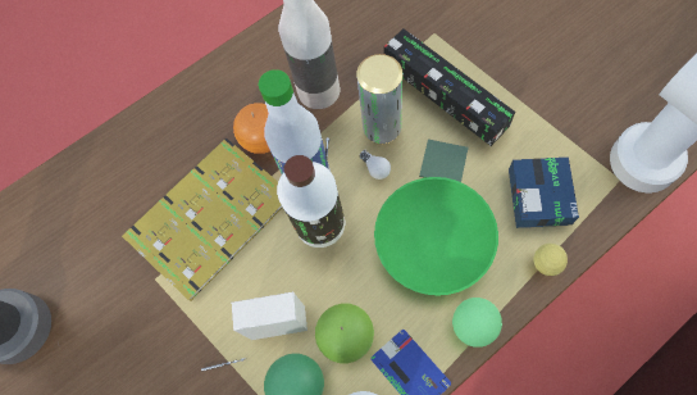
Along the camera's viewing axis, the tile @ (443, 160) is 75 centimeters out.
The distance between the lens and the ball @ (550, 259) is 65 centimeters.
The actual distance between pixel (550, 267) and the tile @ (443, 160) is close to 20 centimeters.
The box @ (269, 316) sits 61 centimeters from the camera.
